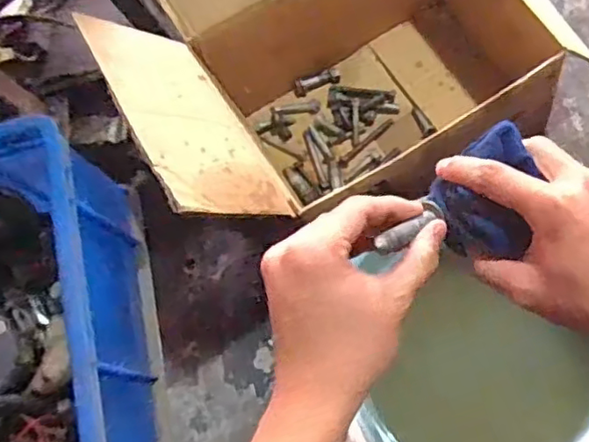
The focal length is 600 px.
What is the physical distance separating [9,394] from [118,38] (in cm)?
39.7

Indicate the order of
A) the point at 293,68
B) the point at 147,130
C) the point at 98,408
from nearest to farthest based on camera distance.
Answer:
the point at 98,408 < the point at 147,130 < the point at 293,68

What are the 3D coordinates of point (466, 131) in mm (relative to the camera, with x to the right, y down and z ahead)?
(217, -113, 734)

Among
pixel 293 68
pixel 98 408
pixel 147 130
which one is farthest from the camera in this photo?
pixel 293 68

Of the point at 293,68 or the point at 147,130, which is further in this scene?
the point at 293,68

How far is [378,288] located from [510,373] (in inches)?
23.45

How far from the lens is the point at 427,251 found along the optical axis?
33.7cm

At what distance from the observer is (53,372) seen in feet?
2.01

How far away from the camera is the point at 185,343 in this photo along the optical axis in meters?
0.97

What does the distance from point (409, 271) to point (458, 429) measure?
574 mm

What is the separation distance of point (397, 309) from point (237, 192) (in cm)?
40.4

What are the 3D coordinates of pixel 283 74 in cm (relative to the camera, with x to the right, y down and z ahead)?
(-0.8, -23.3, 100.3)

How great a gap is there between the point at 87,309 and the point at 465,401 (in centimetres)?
49.5

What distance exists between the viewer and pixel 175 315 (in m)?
0.97

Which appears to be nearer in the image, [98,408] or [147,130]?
[98,408]

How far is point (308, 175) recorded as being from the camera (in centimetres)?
99.0

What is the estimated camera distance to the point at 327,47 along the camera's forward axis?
0.99m

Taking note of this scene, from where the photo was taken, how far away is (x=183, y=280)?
98.5 centimetres

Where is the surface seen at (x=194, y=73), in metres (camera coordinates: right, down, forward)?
(-0.114, -0.185, 0.822)

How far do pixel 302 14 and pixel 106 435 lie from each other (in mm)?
627

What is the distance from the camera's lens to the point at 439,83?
3.213ft

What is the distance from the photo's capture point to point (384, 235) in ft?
1.08
